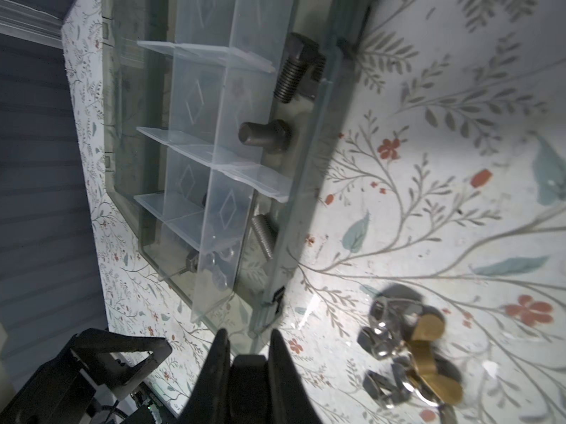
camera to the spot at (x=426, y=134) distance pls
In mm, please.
153
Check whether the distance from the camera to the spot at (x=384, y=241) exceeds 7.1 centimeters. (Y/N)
Y
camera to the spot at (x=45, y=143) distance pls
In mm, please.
488
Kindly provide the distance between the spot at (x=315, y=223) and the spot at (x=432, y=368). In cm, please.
10.9
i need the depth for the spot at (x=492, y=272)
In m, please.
0.149
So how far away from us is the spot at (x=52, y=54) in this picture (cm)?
48.8
